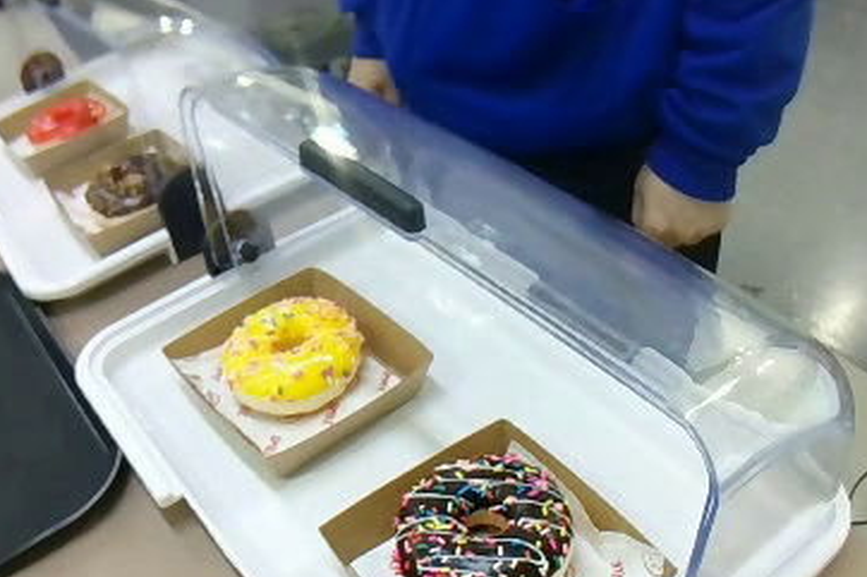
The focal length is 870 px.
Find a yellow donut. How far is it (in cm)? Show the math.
Position in the image: (295, 353)
Edges: (230, 388), (354, 325)
Size in the image = √((354 − 230)² + (388 − 325)²) = 139 px
Real size ≈ 9.0 cm
Distance = focal length × real size ÷ size in the image = 870 × 9.0 ÷ 139 = 56.3 cm
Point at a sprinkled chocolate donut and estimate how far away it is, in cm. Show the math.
Position in the image: (482, 527)
Edges: (398, 532), (571, 532)
Size in the image = 571 − 398 = 173 px
Real size ≈ 8.9 cm
Distance = focal length × real size ÷ size in the image = 870 × 8.9 ÷ 173 = 44.8 cm
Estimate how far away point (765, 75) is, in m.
0.610
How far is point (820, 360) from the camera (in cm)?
34.3
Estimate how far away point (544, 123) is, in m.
0.718
